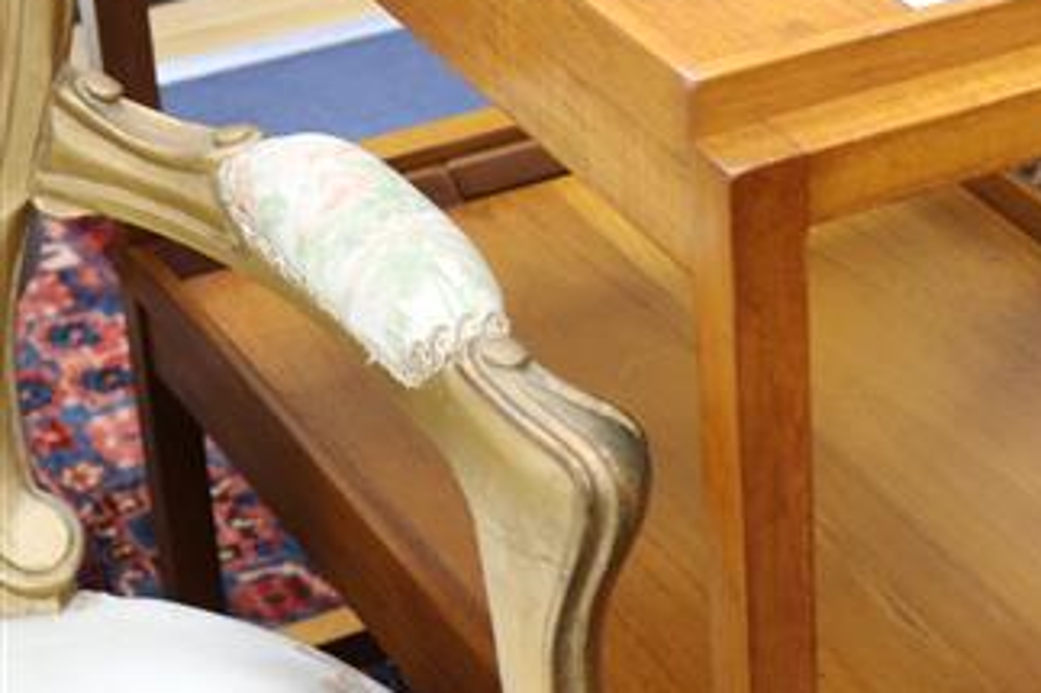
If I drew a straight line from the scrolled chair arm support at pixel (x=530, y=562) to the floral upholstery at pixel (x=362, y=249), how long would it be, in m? approximately 0.126 m
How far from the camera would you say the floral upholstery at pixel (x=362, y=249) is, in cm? approximately 162.8 cm
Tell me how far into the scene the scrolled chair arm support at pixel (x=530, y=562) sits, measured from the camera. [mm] approximately 1599 mm
